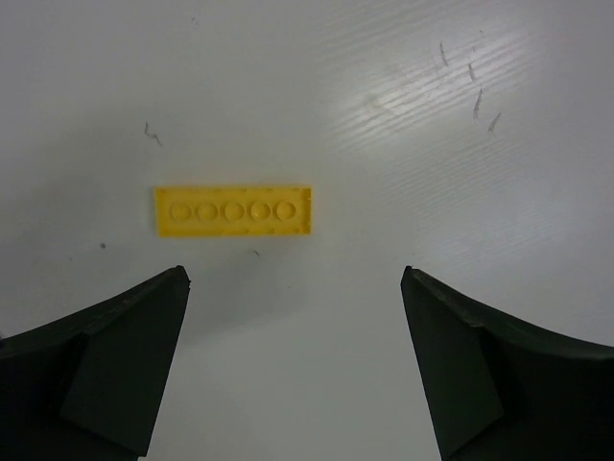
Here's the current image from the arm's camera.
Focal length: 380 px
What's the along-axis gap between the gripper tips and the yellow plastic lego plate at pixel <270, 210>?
around 8.2 cm

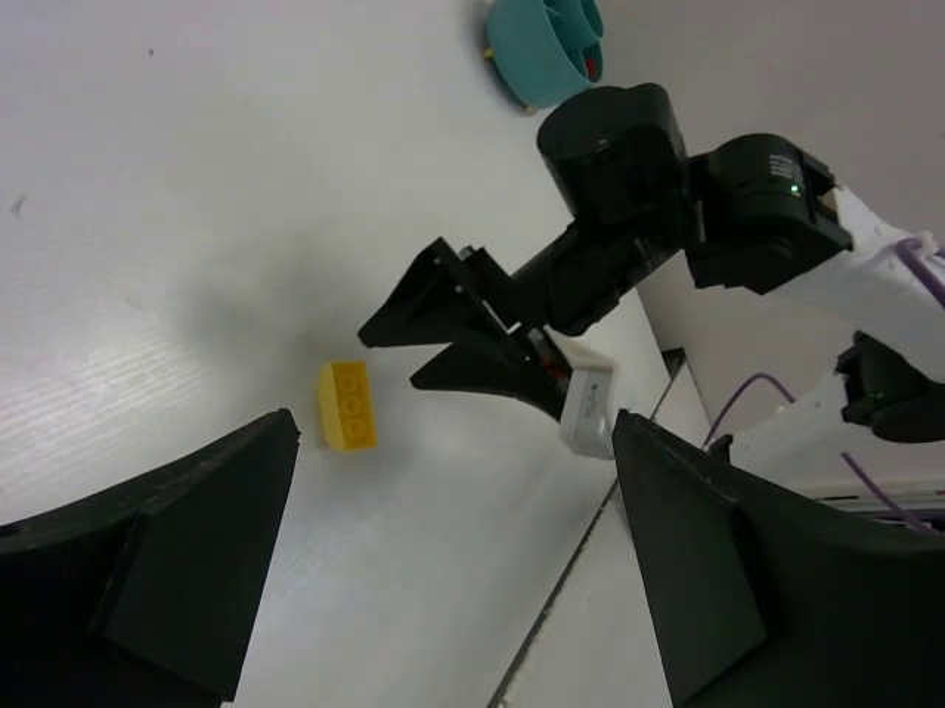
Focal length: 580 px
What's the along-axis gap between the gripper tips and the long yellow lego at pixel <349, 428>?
around 13.7 cm

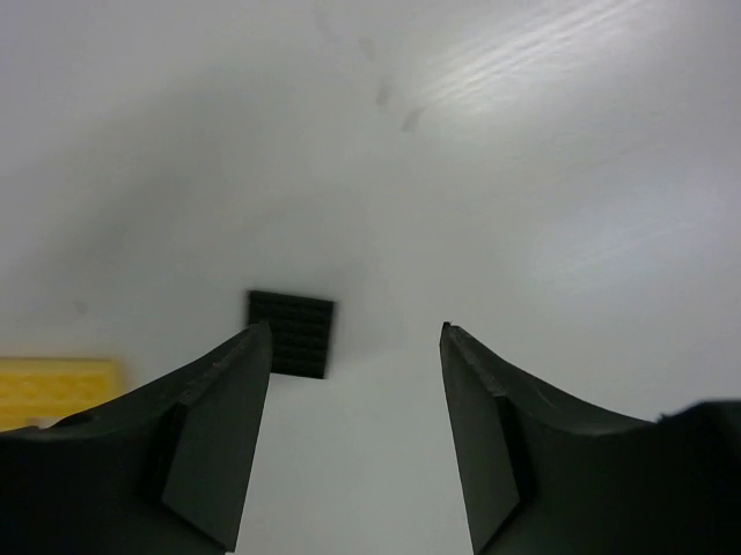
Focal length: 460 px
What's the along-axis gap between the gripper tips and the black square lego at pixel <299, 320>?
around 6.0 cm

